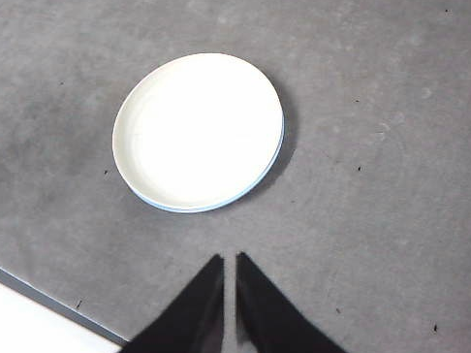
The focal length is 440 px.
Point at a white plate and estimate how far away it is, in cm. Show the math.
Position in the image: (197, 135)
Endpoints: (119, 172), (275, 94)
Size in the image = √((275 - 119)² + (172 - 94)²) = 174 px
Actual size ≈ 20.1 cm
Distance from the camera = focal length · actual size / size in the image = 440 · 20.1 / 174 = 50.8 cm
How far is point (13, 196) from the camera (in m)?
0.553
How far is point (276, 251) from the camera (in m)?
0.439
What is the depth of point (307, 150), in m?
0.485
